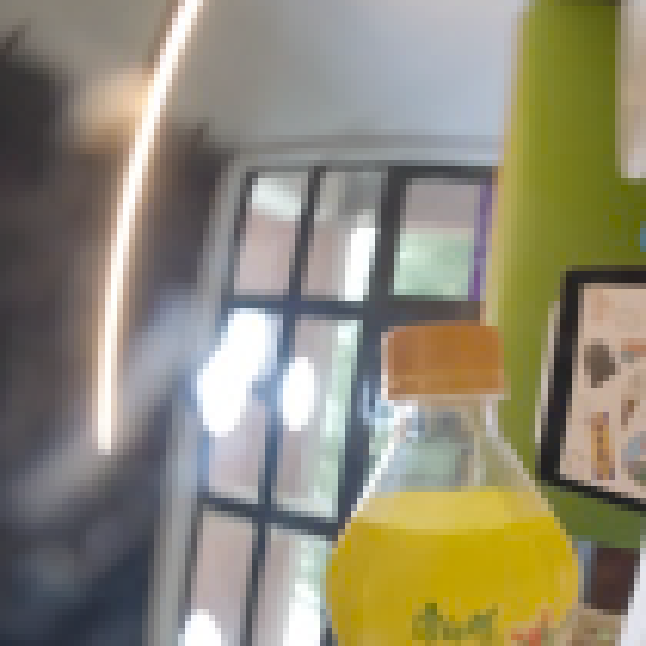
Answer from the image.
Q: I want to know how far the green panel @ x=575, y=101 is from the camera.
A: Looks like 3.4ft.
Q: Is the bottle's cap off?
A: No, it's on.
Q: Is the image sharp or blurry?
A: Blurry and low-resolution.
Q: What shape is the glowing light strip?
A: It is a long, thin, curved line.
